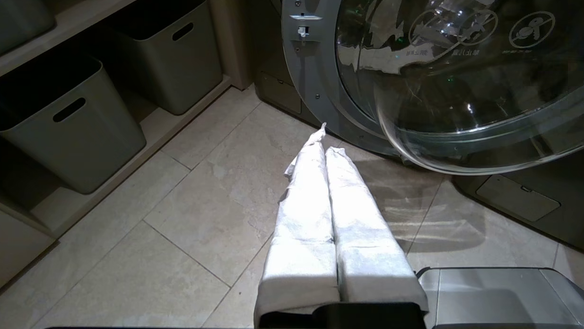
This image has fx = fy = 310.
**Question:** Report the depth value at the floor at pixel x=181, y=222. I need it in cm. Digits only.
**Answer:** 92.4

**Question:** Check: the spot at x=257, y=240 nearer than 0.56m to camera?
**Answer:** no

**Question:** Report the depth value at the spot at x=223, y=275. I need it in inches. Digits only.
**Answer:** 32.8

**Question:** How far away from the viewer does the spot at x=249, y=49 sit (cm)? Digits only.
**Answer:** 105.3

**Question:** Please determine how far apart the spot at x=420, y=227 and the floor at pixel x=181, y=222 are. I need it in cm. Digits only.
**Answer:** 70.2

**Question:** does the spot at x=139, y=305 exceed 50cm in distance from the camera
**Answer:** yes

